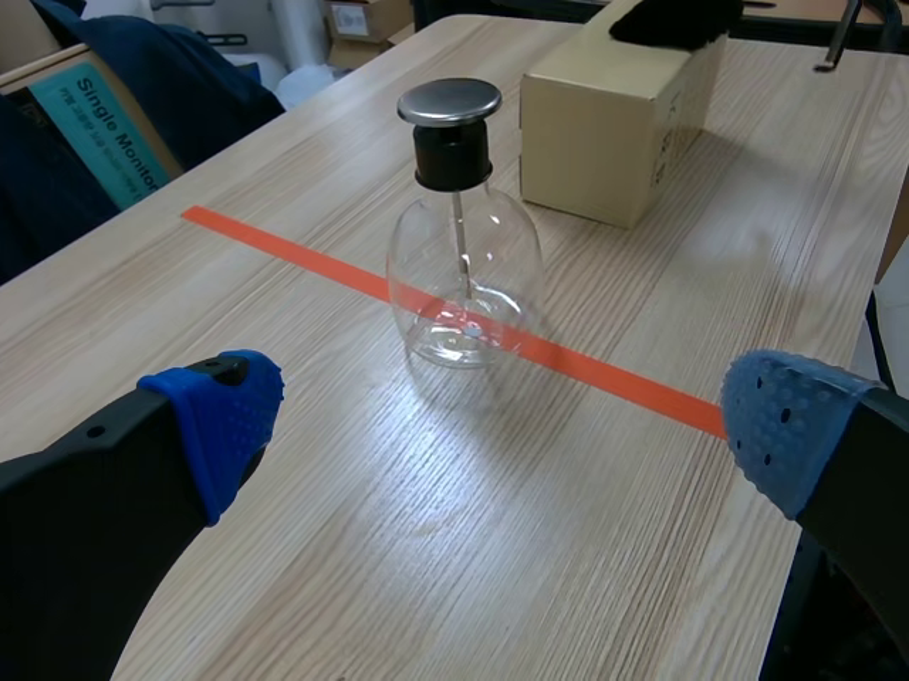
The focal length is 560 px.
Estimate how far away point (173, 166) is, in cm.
60.2
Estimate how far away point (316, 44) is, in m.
2.346
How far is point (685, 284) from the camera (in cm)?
38.1
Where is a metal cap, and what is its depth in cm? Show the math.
Pixel: (449, 102)
Edge pixels: (398, 102), (500, 102)
Span in pixels = 500 − 398 = 102 px
True span ≈ 4.8 cm
Depth = focal length × true span / span in pixels = 560 × 4.8 / 102 = 26.4 cm
